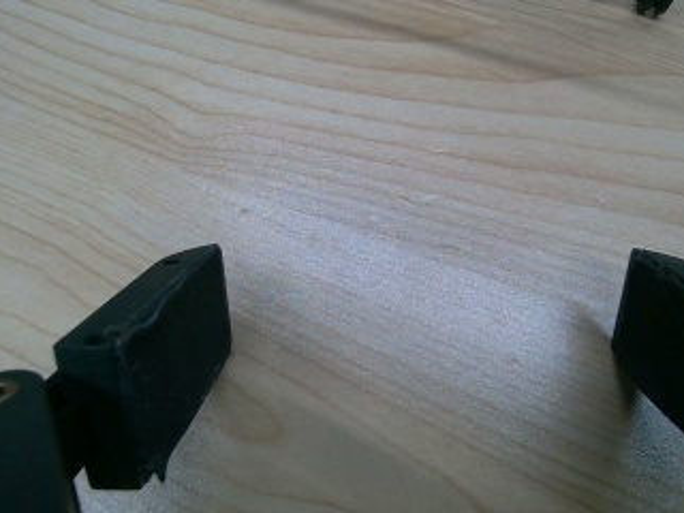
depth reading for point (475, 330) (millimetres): 100
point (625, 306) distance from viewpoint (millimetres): 82
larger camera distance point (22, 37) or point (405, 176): point (22, 37)
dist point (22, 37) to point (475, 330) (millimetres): 163
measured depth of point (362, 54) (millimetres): 140
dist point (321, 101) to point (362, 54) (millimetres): 22
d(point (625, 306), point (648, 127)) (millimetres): 67
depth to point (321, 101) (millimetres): 132
